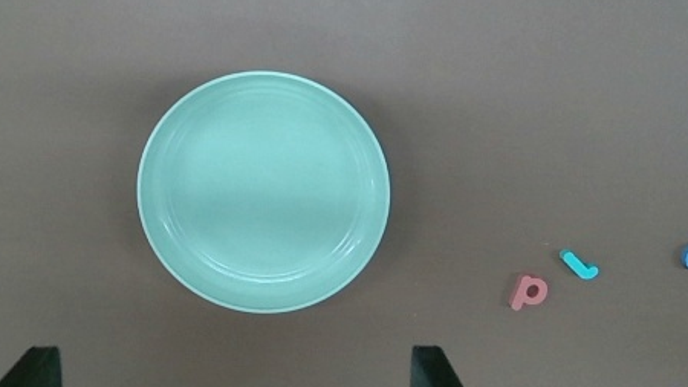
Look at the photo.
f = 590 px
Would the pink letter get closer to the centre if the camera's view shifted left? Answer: no
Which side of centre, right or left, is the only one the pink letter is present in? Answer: right
